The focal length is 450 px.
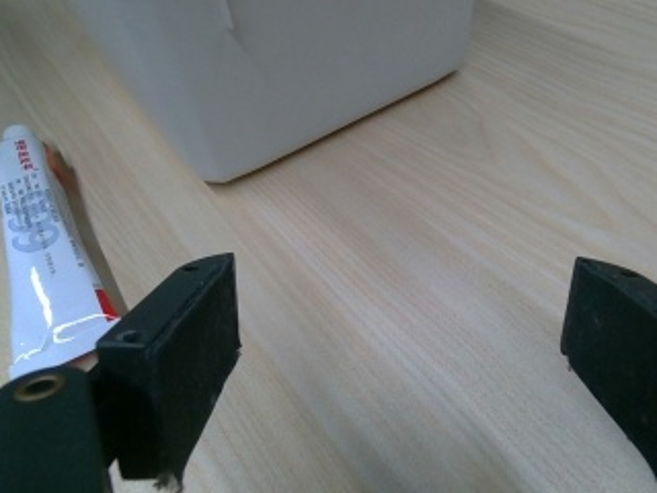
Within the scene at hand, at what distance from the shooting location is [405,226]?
182 mm

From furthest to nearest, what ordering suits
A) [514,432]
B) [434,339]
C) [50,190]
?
[50,190] → [434,339] → [514,432]

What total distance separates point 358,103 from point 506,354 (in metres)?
0.133

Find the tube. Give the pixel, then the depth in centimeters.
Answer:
(40,247), 17.0 centimeters

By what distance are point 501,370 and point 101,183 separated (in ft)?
0.627

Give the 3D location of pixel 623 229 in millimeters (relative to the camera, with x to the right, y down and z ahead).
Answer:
(118, -7, 171)

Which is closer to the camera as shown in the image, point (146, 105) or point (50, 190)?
point (50, 190)

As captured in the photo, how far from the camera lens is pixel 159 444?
0.224ft

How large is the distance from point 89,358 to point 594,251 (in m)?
0.186

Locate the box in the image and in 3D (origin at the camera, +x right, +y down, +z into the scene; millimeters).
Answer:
(282, 62), at (-18, -72, 175)

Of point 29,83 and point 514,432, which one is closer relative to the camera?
point 514,432

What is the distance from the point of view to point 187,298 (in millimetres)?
79

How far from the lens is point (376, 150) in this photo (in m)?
0.212

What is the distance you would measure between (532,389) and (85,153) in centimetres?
22.7

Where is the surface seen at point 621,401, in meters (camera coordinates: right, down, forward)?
(0.053, 0.028, 0.078)

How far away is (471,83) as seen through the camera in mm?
241

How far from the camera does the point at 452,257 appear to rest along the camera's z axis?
0.558ft

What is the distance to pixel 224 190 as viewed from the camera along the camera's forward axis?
204 millimetres

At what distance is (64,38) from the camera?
0.311 meters
